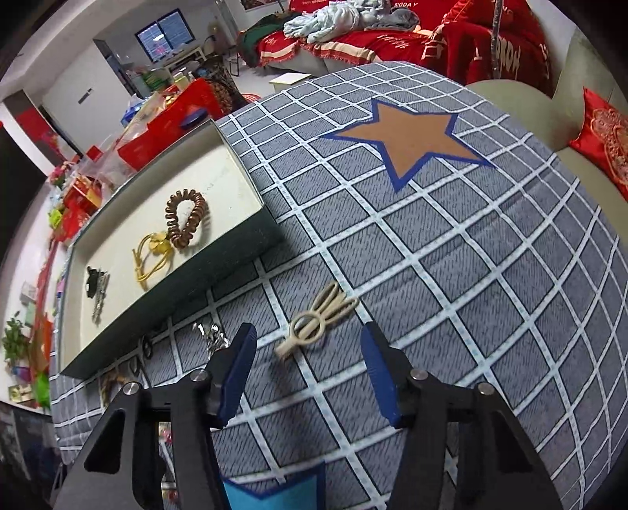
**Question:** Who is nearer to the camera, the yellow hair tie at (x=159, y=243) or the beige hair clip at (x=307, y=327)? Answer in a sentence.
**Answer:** Between the beige hair clip at (x=307, y=327) and the yellow hair tie at (x=159, y=243), the nearer to the camera turns out to be the beige hair clip.

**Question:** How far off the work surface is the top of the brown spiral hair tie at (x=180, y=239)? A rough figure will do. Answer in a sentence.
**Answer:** The top of the brown spiral hair tie at (x=180, y=239) is 27 mm above the work surface.

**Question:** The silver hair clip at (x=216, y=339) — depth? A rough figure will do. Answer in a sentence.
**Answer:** The range from the camera to the silver hair clip at (x=216, y=339) is 142 mm.

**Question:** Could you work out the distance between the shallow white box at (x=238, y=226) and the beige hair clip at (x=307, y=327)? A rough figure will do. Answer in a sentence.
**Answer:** From the shallow white box at (x=238, y=226) to the beige hair clip at (x=307, y=327) it is 71 mm.

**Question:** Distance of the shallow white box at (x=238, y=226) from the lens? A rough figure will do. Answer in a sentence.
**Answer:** The shallow white box at (x=238, y=226) has a depth from the camera of 137 mm.

